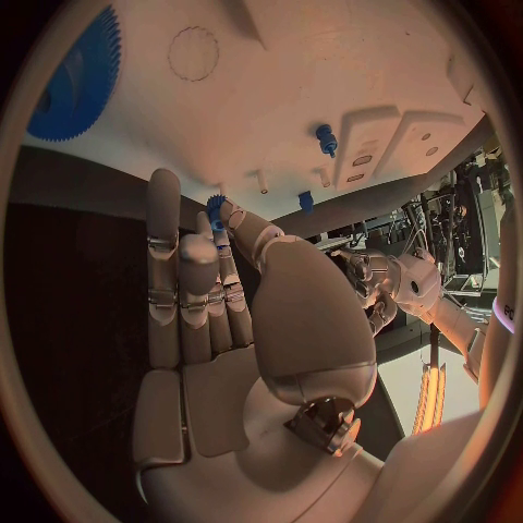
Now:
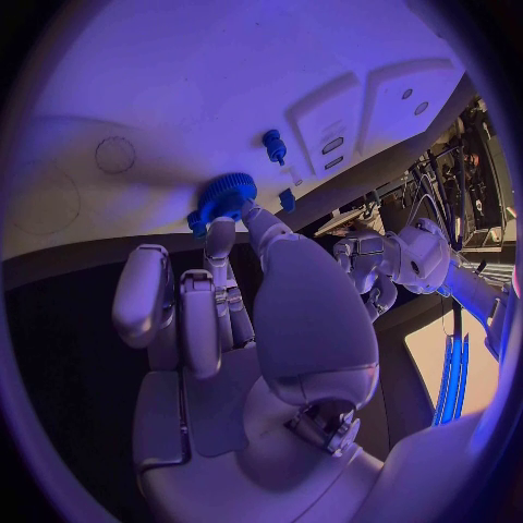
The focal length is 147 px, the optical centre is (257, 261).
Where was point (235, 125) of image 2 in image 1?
[307, 104]
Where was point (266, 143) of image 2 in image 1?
[319, 134]
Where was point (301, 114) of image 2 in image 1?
[356, 122]
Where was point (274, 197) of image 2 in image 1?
[294, 196]
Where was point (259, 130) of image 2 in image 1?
[320, 119]
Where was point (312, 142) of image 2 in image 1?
[351, 150]
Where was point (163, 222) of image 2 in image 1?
[187, 179]
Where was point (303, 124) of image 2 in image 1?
[354, 131]
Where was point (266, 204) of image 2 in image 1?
[283, 201]
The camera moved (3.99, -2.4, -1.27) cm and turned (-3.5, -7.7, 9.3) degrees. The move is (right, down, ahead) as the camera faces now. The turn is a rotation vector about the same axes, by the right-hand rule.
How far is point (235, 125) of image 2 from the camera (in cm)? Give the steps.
Match in image 1: (307, 104)
Lens distortion: too large to triangulate
Estimated depth ~ 7.4 cm
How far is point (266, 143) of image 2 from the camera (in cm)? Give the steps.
Match in image 1: (319, 134)
Lens distortion: too large to triangulate
Estimated depth ~ 9.2 cm
